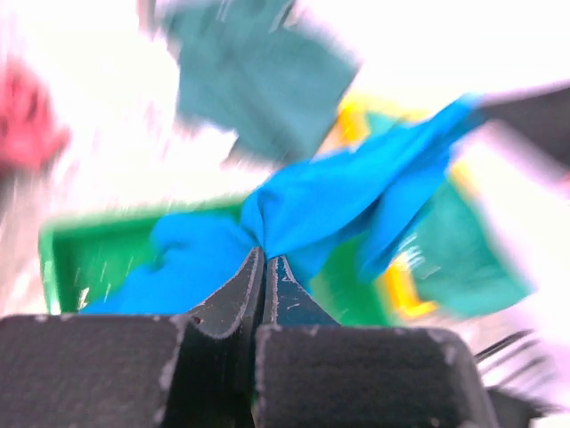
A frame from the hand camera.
**Tell me how far it is between the point at [297, 87] and the point at [272, 139].
A) 11.1 cm
B) 19.7 cm**
A) 11.1 cm

**Less than 20 cm from the camera: is that where the point at [272, 139] is?
A) Yes
B) No**
B) No

**How far are the point at [421, 97] and the point at [109, 129] from each other?
A) 63.4 cm
B) 39.9 cm
C) 100.5 cm**
A) 63.4 cm

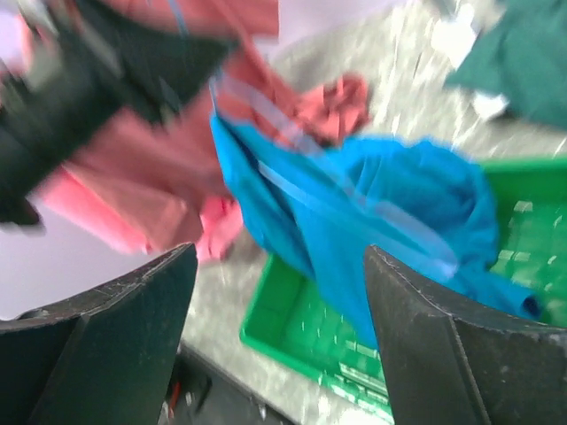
**Tell me how far it is between the point at [479, 51] and the point at [252, 183].
A) 49.6 cm
B) 34.1 cm
C) 23.4 cm**
B) 34.1 cm

**Less than 100 cm from the camera: is that where the point at [213, 287] is?
A) Yes
B) No**
A) Yes

**How far are the point at [116, 258] and the point at [516, 20] from each other?
A) 19.3 cm
B) 84.9 cm
C) 40.5 cm
D) 9.2 cm**
B) 84.9 cm

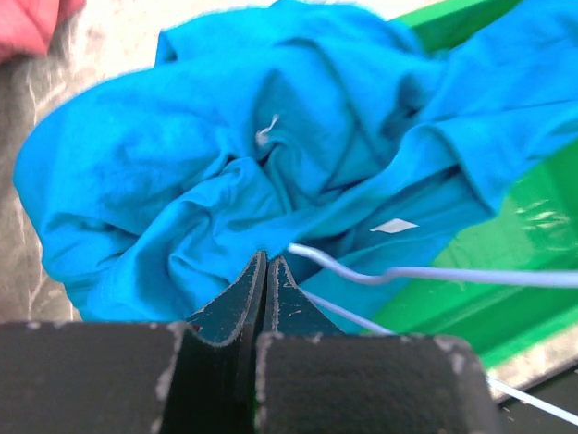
**Tell me how far it is between the point at [325, 204] and the point at [28, 269].
A) 38.0 cm
B) 22.7 cm**
B) 22.7 cm

**Less than 50 cm from the camera: is that where the point at [43, 23] is?
A) Yes
B) No**
A) Yes

**How far are the point at [28, 123] and the point at [43, 23] from each other?
A) 7.5 cm
B) 13.7 cm**
A) 7.5 cm

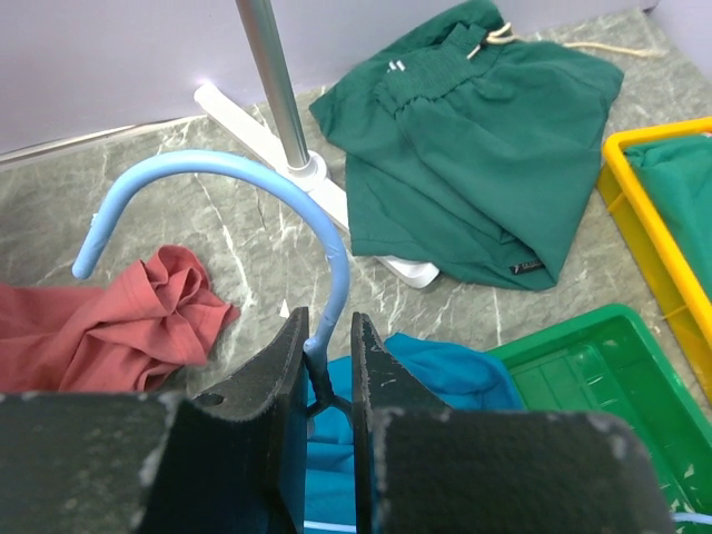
**Tell me how far it is between the point at [417, 335] and the point at [604, 25].
A) 53.4 cm
B) 105.9 cm**
A) 53.4 cm

**Less than 30 cm from the camera: is that where the point at [579, 353] is?
A) Yes
B) No**
B) No

**How far are the point at [579, 353] and the point at [691, 255] from each other?
A) 9.1 cm
B) 13.2 cm**
B) 13.2 cm

